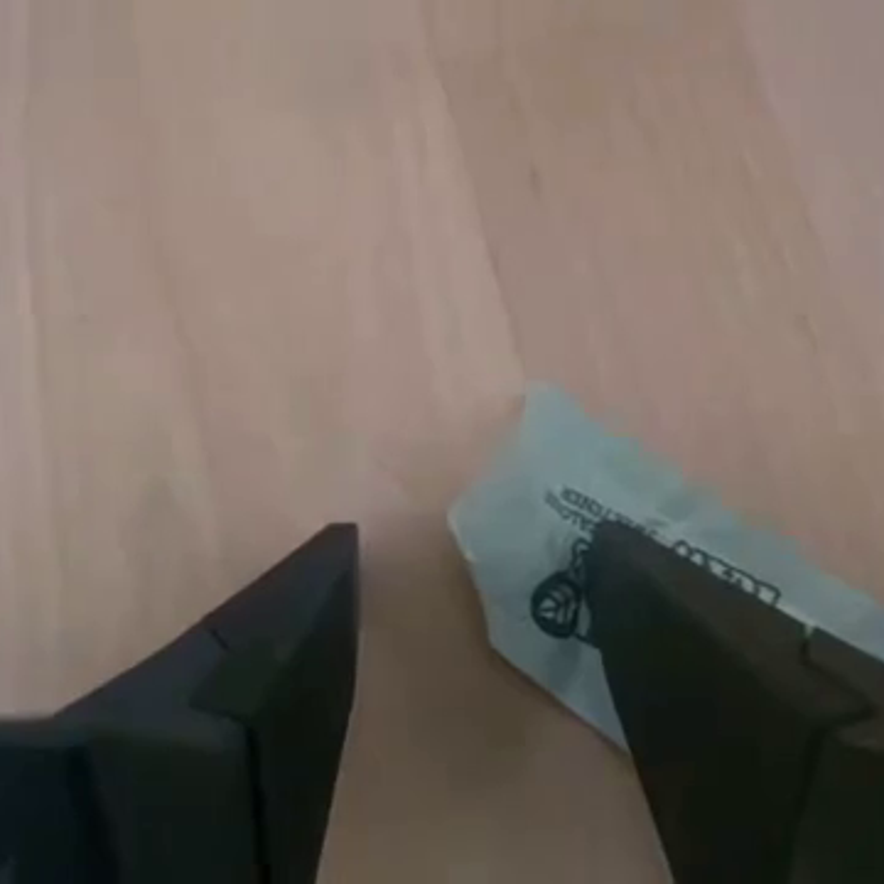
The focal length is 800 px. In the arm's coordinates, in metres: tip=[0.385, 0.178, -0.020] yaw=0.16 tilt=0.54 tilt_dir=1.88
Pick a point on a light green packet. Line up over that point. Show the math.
Light green packet: pixel (644, 489)
Where the gripper would land: (487, 577)
Error right in the picture ≈ 0.020 m
Error up in the picture ≈ 0.011 m
Picture right, in the arm's axes = (cos(yaw), sin(yaw)) = (cos(0.16), sin(0.16)) = (0.987, 0.159)
Picture up, in the arm's axes = (-sin(yaw), cos(yaw)) = (-0.159, 0.987)
Move = error right × picture right + error up × picture up = 0.020 × (0.987, 0.159) + 0.011 × (-0.159, 0.987) = (0.018, 0.014) m
New position = tip + move = (0.385, 0.178) + (0.018, 0.014) = (0.403, 0.192) m
Length of the move = √(0.018² + 0.014²) = 0.023 m
Lined up already (within 0.02 m)? 0.023 ≥ 0.02, so no
